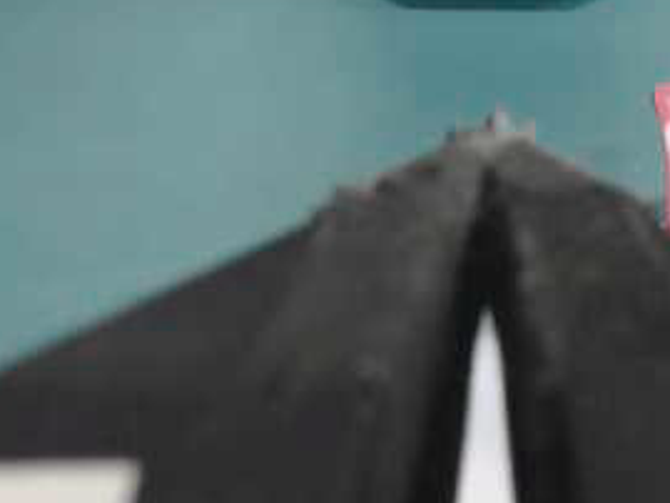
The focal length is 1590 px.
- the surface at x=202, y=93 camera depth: 65 centimeters
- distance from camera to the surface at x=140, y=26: 69 centimeters
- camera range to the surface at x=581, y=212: 10 centimeters
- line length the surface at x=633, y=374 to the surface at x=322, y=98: 57 centimeters
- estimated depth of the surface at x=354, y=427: 7 centimeters
